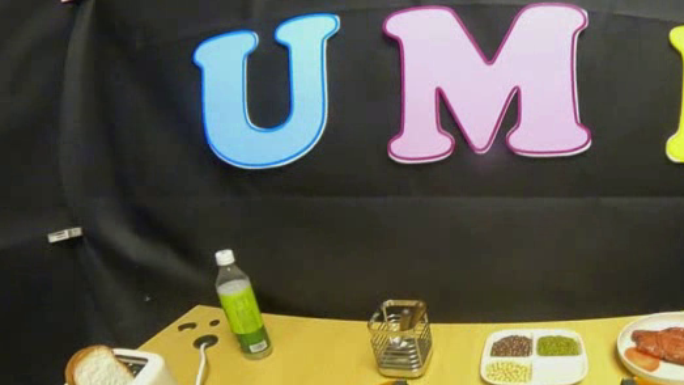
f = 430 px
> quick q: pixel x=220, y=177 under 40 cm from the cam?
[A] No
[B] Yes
[A] No
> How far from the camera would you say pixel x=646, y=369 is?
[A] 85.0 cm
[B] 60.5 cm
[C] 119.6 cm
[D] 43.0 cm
[D] 43.0 cm
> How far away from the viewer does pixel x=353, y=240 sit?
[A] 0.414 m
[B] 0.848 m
[B] 0.848 m
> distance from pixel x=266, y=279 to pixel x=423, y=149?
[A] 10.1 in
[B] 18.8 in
[B] 18.8 in
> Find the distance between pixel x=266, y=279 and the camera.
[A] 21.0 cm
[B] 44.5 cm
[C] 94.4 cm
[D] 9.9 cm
[C] 94.4 cm
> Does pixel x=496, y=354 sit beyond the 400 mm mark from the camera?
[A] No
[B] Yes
[B] Yes
